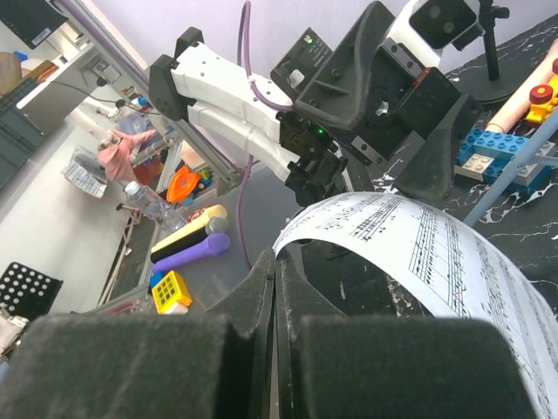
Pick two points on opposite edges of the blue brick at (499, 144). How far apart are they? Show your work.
True span ≈ 3.8 cm
Edge pixels: (498, 158), (501, 133)
Span in pixels = sqrt((501 - 498)^2 + (158 - 133)^2) = 25 px
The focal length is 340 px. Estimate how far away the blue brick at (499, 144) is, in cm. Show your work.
Distance from the camera = focal length * true span / span in pixels = 340 * 3.8 / 25 = 51.7 cm
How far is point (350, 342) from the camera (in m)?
0.032
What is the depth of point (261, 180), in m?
0.860
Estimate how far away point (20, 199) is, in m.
2.170
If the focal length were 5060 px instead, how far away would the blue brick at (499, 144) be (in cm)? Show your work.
Distance from the camera = focal length * true span / span in pixels = 5060 * 3.8 / 25 = 769.1 cm
